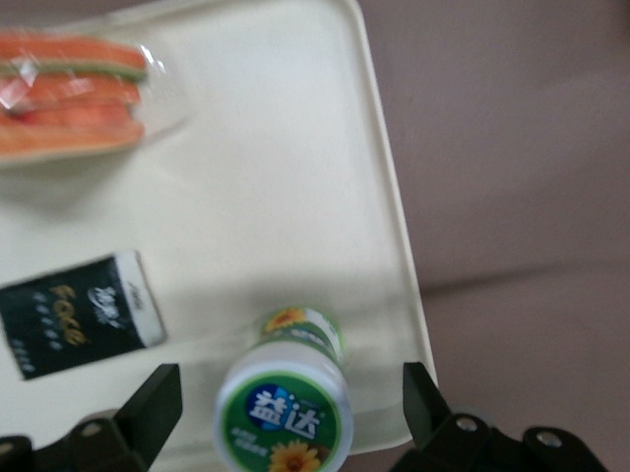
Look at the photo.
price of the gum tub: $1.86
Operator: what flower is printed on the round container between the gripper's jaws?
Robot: a yellow sunflower-like bloom
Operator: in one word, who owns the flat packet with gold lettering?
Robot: unknown
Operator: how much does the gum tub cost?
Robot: the gum tub costs $1.86.
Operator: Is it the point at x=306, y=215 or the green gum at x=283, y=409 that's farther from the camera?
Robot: The point at x=306, y=215
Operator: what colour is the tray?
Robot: off-white
